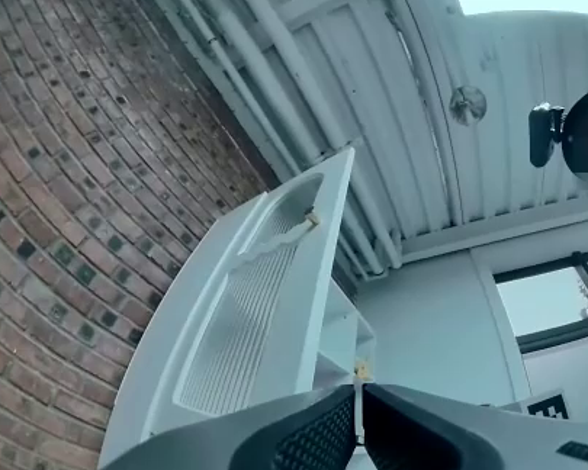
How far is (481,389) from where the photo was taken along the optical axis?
0.719 metres

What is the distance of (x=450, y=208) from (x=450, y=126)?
67.8cm

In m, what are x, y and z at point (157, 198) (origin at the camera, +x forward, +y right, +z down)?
(0.744, -0.467, -0.137)

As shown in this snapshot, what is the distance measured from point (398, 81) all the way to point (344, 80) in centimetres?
32.8

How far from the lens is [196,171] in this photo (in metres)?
0.919

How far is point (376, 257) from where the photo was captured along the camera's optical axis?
1587 millimetres

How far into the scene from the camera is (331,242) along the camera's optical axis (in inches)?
11.18

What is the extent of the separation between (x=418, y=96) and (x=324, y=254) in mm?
1487

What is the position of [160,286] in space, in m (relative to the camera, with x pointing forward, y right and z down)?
(0.650, -0.418, 0.142)

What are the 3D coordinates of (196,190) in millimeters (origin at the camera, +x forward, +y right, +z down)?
(891, -386, -181)

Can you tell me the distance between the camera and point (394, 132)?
137.2cm

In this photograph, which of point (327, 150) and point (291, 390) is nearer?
point (291, 390)

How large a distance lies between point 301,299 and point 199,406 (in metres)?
0.187

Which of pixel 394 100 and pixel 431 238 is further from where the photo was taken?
pixel 431 238

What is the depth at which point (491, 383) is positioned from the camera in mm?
705

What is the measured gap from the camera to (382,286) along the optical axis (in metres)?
1.747

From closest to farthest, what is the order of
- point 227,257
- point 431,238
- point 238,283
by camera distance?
point 238,283 → point 227,257 → point 431,238

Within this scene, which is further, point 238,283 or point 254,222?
point 254,222

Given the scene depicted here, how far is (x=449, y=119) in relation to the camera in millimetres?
1173

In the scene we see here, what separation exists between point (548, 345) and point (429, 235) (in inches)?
52.66

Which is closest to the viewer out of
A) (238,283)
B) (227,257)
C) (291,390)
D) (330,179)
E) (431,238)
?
(291,390)

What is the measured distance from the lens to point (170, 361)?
1.071 feet

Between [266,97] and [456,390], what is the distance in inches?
75.57
